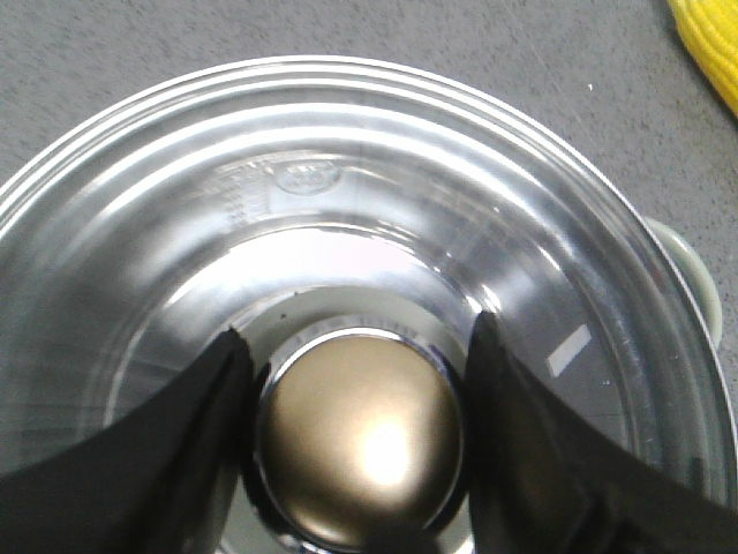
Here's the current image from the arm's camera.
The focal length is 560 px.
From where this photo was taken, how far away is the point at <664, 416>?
176 mm.
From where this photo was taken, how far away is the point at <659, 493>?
70 mm.
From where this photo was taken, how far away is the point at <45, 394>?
165 mm.
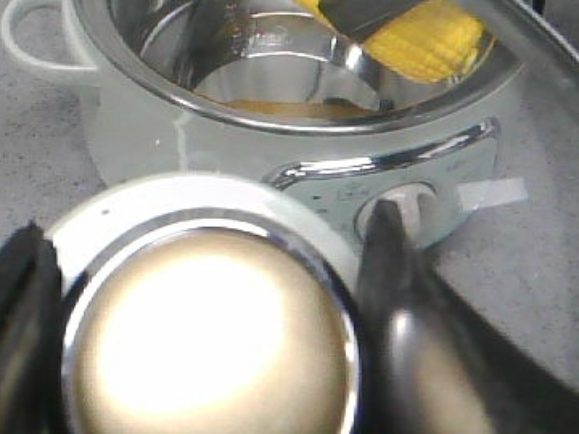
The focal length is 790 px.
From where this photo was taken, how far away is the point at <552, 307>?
441 mm.
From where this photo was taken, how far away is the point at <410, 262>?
110 mm.
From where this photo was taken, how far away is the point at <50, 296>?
107 mm.
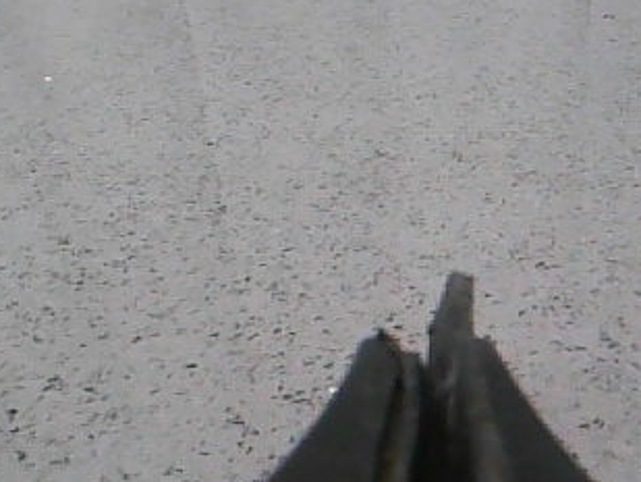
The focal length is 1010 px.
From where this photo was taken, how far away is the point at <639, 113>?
389 mm.
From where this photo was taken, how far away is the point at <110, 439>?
247 mm.
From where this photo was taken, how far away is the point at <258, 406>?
252 mm.
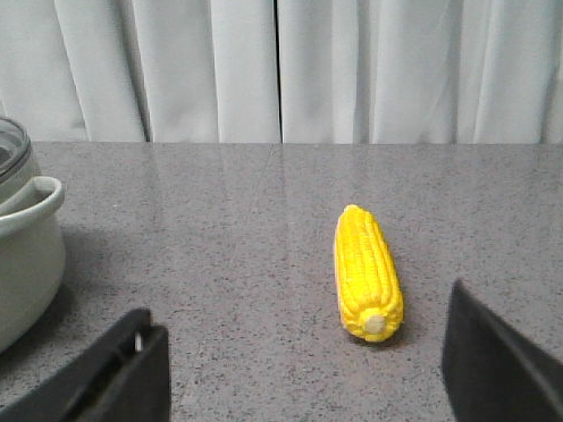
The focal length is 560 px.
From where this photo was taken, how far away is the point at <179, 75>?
773 mm.
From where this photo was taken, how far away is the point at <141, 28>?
734 mm.
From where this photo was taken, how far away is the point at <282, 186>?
673 mm.
